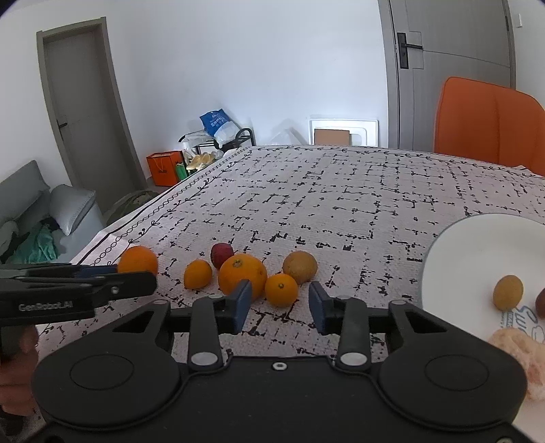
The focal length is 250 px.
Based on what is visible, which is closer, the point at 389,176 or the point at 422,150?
the point at 389,176

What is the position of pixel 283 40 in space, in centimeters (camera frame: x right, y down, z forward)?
(2.7, -122.7, 136.5)

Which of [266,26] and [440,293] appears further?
[266,26]

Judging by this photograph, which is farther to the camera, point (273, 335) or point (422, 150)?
point (422, 150)

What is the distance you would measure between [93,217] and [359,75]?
1852 millimetres

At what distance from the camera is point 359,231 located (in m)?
0.24

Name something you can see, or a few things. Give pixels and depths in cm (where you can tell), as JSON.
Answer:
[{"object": "white plate", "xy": [477, 245], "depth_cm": 16.1}, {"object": "dark red fruit", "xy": [221, 254]}, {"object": "brownish fruit", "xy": [300, 266], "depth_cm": 19.1}, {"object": "orange chair", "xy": [491, 123]}]

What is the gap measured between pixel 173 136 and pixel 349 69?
167.8cm

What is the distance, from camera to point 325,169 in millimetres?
374

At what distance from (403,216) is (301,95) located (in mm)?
1580

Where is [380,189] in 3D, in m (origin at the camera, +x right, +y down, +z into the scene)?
(0.125, -0.044, 0.297)

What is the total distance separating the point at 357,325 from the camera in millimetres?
74

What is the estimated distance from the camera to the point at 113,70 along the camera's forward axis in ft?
5.96

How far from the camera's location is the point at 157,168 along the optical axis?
2.31 metres

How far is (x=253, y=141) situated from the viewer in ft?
6.23

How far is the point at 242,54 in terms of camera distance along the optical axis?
4.998 ft

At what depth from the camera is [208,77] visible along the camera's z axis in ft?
5.64

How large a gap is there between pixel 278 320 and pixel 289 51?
1.73 m
